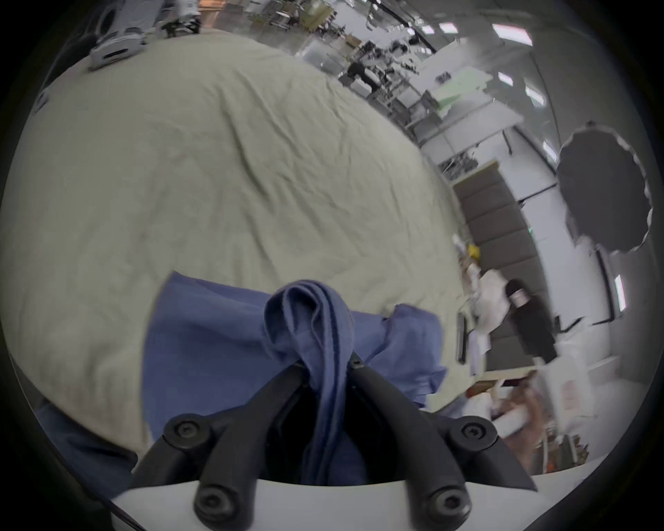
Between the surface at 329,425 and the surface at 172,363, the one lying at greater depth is the surface at 172,363.
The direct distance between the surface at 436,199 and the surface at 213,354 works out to 90 centimetres.
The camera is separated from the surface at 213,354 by 13 centimetres.
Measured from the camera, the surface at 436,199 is 75 centimetres away.
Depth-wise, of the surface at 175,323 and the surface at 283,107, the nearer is the surface at 175,323.
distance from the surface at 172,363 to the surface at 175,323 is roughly 3 centimetres
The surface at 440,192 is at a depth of 85 centimetres.
